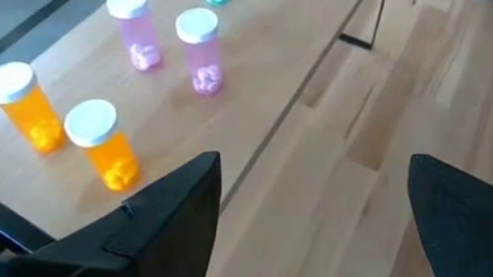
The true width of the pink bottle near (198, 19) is 2.2 cm.
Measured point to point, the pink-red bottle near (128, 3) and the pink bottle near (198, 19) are 5.2 cm apart.
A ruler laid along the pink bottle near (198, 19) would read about 6.2 cm.
